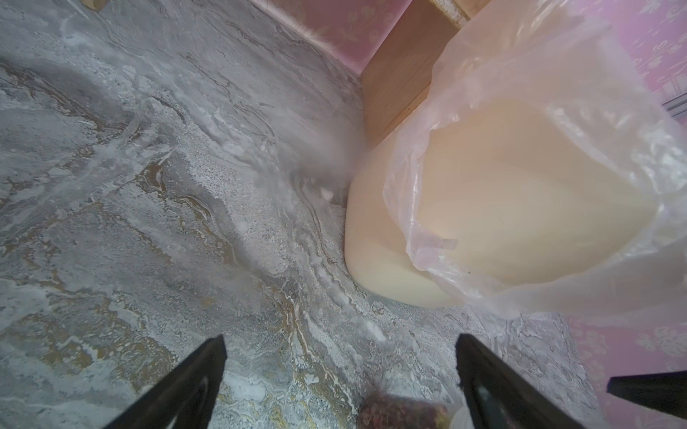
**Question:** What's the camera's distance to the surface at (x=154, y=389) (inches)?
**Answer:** 2.5

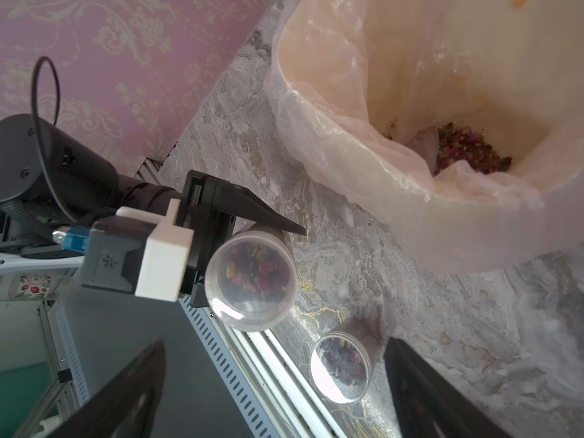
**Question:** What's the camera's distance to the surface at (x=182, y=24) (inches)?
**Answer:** 20.7

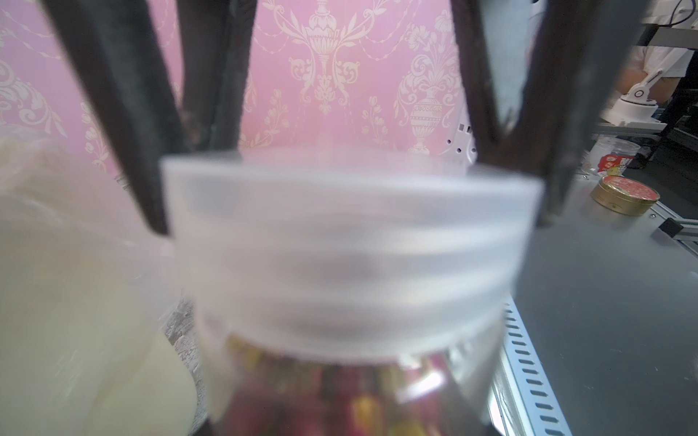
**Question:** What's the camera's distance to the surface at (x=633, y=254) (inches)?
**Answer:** 18.1

